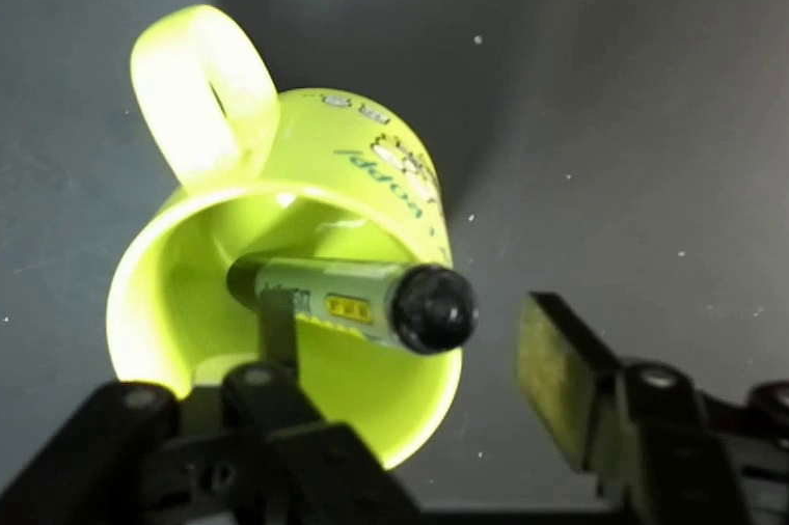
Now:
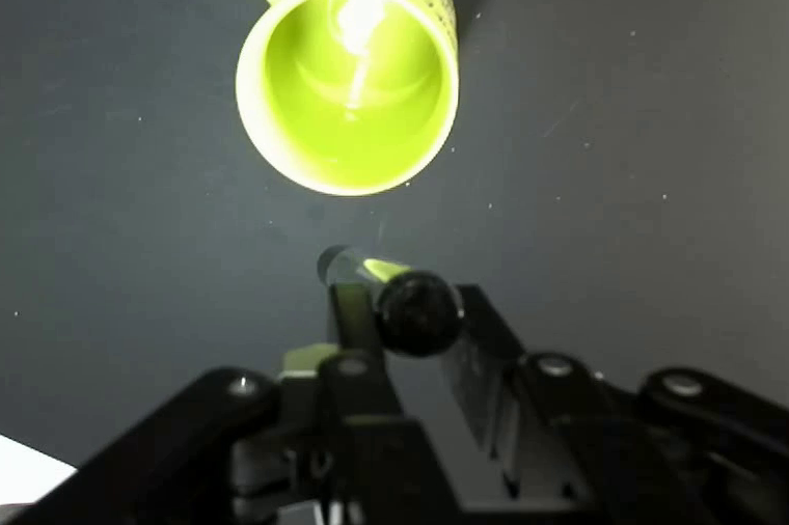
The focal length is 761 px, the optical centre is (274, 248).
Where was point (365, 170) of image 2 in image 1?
hidden
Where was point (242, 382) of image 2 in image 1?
on the gripper
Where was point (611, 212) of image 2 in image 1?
hidden
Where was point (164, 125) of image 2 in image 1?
[37, 325]
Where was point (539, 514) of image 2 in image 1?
on the gripper
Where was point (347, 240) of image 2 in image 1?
hidden
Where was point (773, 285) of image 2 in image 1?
out of view
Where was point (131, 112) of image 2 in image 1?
out of view
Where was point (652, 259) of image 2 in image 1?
out of view
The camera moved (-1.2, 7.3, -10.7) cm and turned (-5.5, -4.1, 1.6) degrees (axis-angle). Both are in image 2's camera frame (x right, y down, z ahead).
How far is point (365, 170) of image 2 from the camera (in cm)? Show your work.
In image 1: hidden, so can't triangulate
Depth by eye ≈ 33.2 cm
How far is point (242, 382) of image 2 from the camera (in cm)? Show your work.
In image 1: it moves with the camera, so can't triangulate
Depth by eye ≈ 11.8 cm
